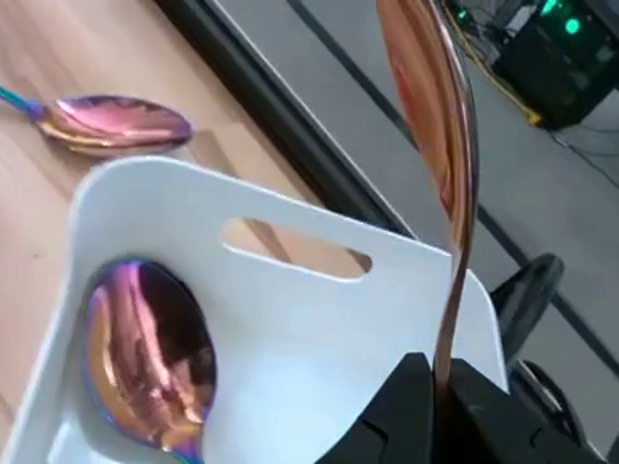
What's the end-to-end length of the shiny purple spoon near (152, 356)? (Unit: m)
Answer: 0.060 m
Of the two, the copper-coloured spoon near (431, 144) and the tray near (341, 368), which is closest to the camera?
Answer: the copper-coloured spoon
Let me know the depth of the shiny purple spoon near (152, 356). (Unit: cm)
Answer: 16.4 cm
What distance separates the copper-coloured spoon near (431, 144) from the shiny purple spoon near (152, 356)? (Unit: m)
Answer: 0.116 m
